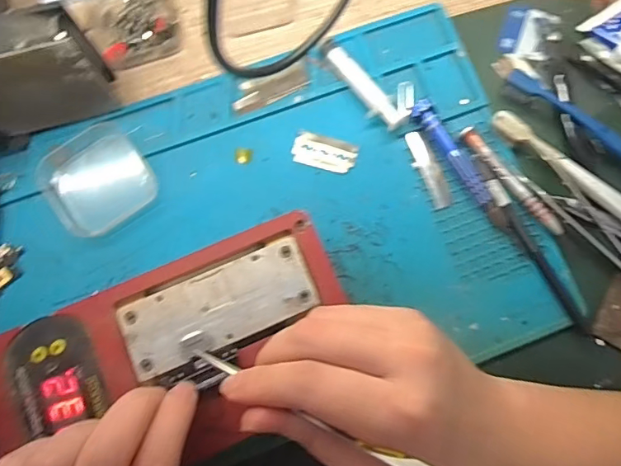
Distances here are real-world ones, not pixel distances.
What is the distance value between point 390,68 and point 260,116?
0.100m

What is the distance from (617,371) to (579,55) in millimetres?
223

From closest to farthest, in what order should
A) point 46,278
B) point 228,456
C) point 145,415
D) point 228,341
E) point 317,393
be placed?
point 317,393 → point 145,415 → point 228,341 → point 228,456 → point 46,278

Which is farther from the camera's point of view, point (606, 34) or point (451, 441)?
point (606, 34)

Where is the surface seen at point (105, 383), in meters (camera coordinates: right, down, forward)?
(-0.105, 0.077, 0.256)

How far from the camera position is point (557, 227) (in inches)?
12.36

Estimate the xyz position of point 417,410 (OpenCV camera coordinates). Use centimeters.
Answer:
(4.2, 6.9, 18.9)

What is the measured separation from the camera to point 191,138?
341 mm

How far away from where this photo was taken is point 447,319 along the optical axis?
1.032ft

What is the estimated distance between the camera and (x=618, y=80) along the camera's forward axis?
0.338 meters

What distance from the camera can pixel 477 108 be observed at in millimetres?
338

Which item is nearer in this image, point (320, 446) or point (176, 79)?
point (320, 446)

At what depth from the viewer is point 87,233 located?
315mm

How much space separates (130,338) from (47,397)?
0.051m

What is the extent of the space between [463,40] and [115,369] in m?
0.319

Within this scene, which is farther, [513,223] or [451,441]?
[513,223]

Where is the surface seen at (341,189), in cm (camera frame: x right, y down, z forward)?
(2.2, -3.0, 33.2)

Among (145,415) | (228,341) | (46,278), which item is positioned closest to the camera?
(145,415)

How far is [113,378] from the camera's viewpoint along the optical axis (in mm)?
257

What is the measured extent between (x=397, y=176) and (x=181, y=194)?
14.9cm

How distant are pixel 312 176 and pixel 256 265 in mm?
96

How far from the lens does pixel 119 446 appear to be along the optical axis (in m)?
0.204

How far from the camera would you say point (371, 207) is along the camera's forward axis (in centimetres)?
32.8
